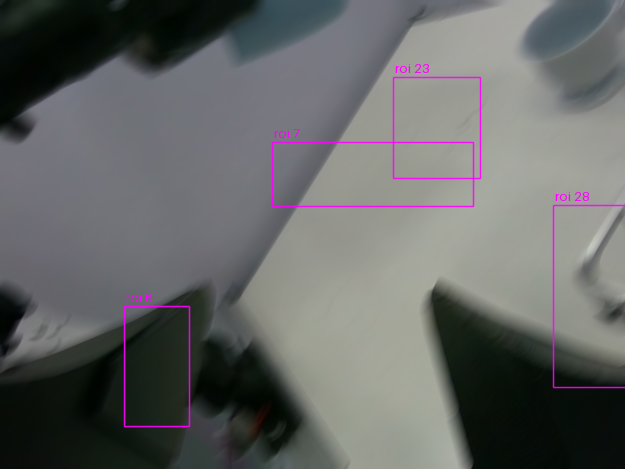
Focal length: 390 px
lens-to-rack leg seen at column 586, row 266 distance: 26.7 cm
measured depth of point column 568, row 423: 6.4 cm
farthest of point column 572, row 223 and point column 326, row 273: Point column 326, row 273
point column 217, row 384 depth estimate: 50.8 cm
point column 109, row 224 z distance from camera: 68.9 cm
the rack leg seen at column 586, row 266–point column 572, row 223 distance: 13.8 cm
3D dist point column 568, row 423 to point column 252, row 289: 74.5 cm
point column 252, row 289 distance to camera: 78.4 cm
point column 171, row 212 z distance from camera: 73.4 cm
